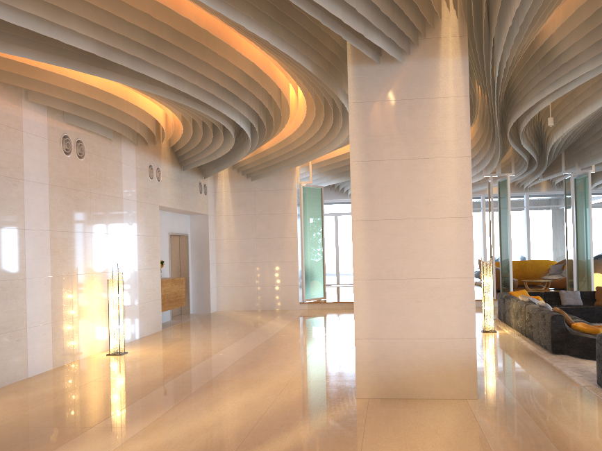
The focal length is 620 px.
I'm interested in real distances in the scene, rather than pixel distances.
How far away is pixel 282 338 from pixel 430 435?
6124 millimetres

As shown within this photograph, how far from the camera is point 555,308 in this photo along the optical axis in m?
9.05

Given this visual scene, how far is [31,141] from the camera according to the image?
27.6ft

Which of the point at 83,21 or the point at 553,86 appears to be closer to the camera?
the point at 83,21

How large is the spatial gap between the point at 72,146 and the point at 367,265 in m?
5.39

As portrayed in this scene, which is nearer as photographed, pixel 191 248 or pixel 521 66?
pixel 521 66

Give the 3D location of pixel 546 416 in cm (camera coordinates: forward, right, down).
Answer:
(553, 224, 175)

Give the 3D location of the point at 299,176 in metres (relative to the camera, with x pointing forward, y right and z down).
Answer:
(16.81, -0.04, -1.33)

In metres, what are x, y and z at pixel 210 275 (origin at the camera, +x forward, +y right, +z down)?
(16.27, -2.40, 1.33)

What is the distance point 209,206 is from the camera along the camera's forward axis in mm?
16438

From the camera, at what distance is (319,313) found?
1524 centimetres

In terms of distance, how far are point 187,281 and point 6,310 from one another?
842 cm

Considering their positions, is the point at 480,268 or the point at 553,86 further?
the point at 480,268

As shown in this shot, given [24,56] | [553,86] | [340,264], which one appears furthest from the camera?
[340,264]

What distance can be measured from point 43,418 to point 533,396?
494 centimetres

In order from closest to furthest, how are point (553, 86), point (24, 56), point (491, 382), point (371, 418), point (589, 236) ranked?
point (371, 418)
point (24, 56)
point (491, 382)
point (553, 86)
point (589, 236)

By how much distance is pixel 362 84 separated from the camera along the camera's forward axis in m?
6.53

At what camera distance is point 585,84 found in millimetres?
8699

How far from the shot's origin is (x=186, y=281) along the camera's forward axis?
1610 centimetres

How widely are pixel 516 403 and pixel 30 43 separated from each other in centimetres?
591

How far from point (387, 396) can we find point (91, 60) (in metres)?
4.72

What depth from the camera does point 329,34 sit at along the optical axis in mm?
6517

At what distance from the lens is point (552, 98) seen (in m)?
8.31
